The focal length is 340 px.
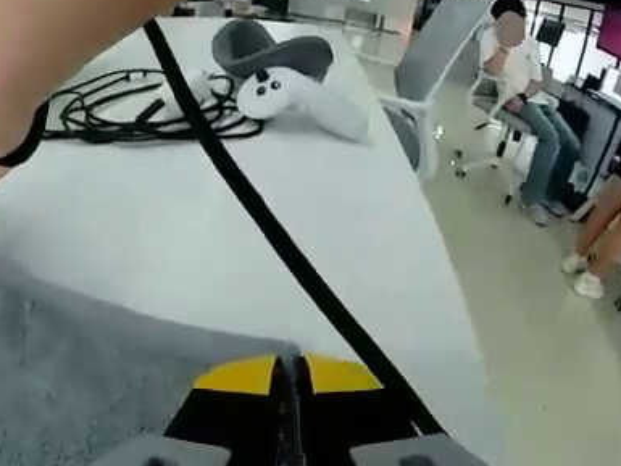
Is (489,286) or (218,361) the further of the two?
(489,286)

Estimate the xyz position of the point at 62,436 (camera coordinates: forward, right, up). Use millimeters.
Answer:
(90, -96, -84)

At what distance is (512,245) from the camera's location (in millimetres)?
1657

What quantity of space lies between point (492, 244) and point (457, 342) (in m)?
1.731

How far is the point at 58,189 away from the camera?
0.203m

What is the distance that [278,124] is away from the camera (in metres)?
0.338

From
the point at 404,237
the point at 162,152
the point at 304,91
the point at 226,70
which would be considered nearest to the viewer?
the point at 404,237

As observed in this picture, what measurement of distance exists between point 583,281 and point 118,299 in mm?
2016

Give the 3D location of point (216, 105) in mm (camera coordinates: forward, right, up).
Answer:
(331, -98, 132)

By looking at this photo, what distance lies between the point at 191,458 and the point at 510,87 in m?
2.272

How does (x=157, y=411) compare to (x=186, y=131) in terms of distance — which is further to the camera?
(x=186, y=131)

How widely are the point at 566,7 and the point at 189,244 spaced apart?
21.379 ft

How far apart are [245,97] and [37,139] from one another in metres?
0.232

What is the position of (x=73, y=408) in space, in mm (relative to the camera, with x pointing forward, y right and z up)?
(101, -95, -75)

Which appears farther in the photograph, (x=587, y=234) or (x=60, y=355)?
(x=587, y=234)

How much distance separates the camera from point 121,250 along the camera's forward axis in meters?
0.174

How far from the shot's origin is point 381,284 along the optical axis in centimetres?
19.0

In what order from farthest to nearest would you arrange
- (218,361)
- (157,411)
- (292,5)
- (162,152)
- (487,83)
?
(292,5) → (487,83) → (162,152) → (218,361) → (157,411)

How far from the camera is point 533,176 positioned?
1837mm

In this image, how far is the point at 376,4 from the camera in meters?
4.618

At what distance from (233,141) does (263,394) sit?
253 mm

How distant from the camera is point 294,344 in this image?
5.97 inches

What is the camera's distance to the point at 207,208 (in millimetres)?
217
